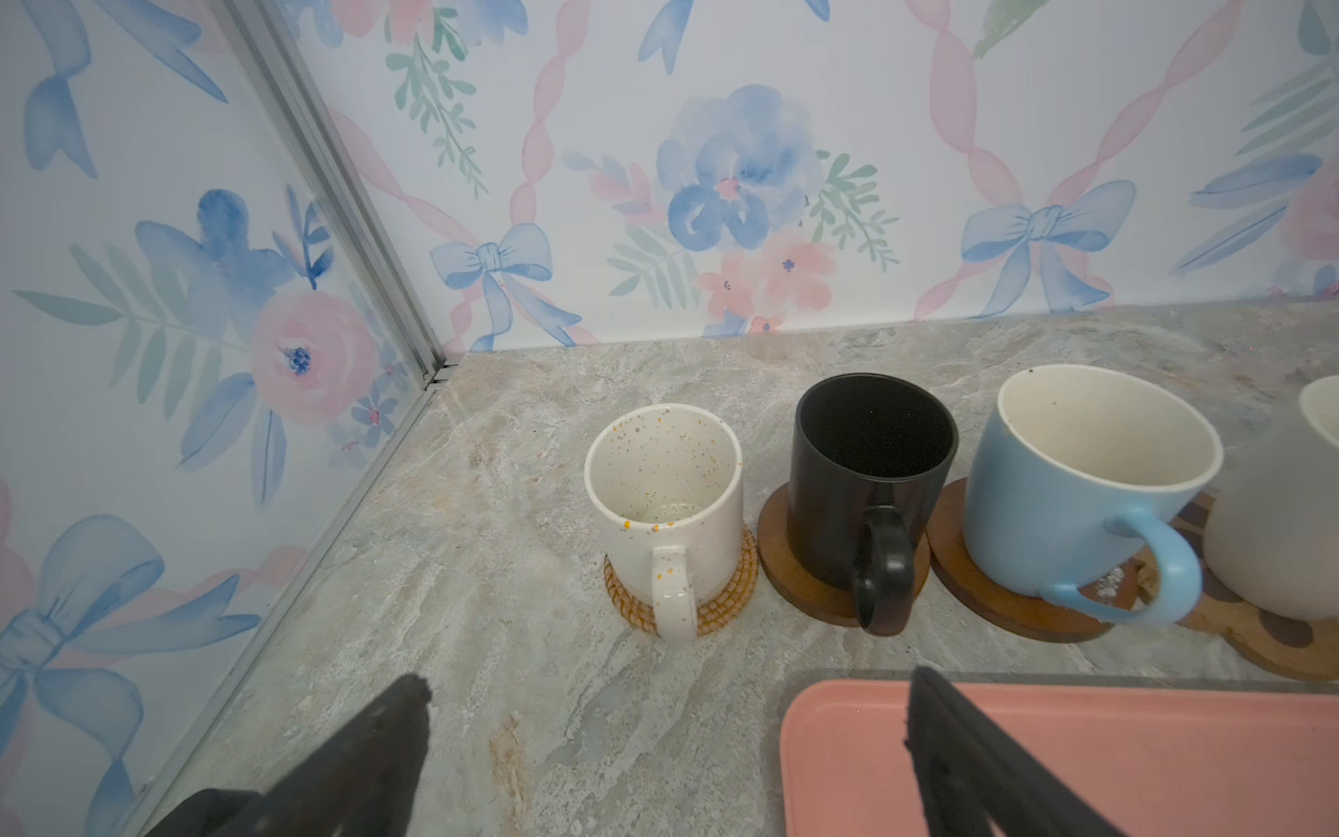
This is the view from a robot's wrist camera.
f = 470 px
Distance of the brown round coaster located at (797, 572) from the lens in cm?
Roughly 30.1 cm.
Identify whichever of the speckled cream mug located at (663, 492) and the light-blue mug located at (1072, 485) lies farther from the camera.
The speckled cream mug.
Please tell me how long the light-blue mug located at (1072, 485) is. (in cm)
Roughly 11.7 cm.
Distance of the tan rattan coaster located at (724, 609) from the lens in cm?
Roughly 29.6 cm.
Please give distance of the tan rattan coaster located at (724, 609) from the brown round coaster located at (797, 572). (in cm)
Roughly 5.2 cm.
